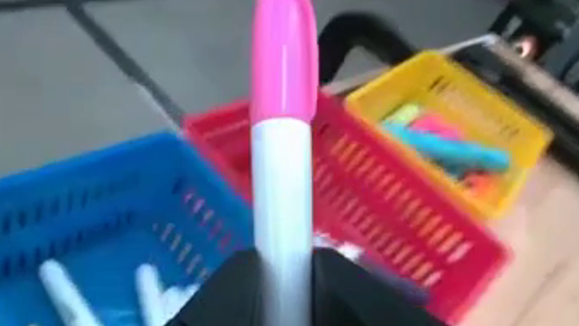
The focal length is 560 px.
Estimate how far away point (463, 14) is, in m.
3.375
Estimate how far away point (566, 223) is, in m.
0.443
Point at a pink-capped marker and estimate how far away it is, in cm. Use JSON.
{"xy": [286, 35], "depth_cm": 11.4}
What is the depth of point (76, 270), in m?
0.252
